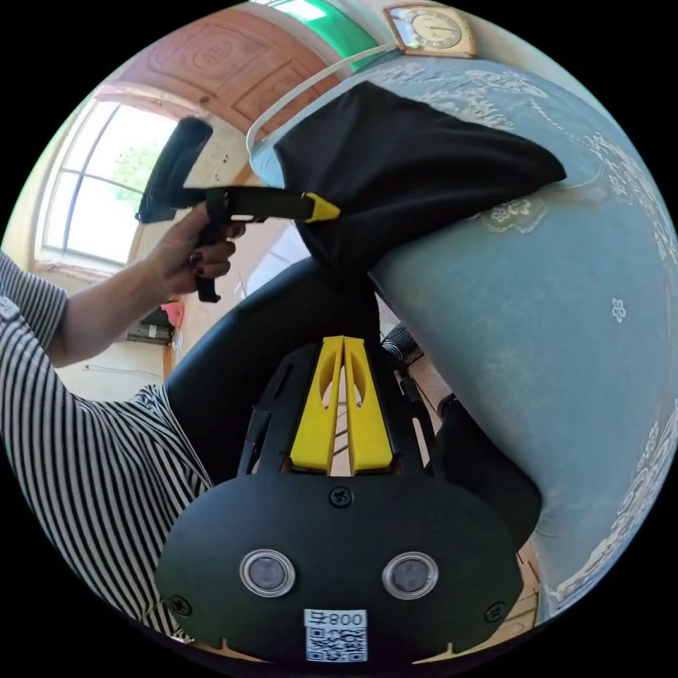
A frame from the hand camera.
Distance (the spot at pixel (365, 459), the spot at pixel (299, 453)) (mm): 23
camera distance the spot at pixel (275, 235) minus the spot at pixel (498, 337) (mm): 1076
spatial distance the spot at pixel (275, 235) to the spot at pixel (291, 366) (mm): 1390
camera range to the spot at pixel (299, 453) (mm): 62
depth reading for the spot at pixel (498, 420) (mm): 108
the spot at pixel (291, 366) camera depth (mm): 98
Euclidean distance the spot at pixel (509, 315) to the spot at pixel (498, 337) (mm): 19
